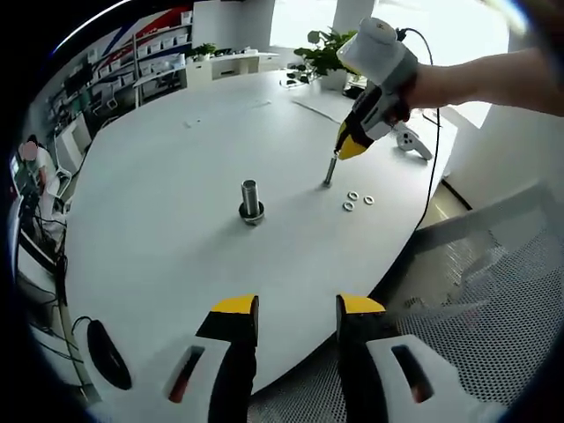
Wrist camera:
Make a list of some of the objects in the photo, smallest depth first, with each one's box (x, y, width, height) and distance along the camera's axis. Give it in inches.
large metal bolt: [239, 180, 25, 46]; 9.7 in
white game controller: [396, 124, 38, 37]; 17.8 in
green potted plant: [286, 29, 70, 61]; 25.5 in

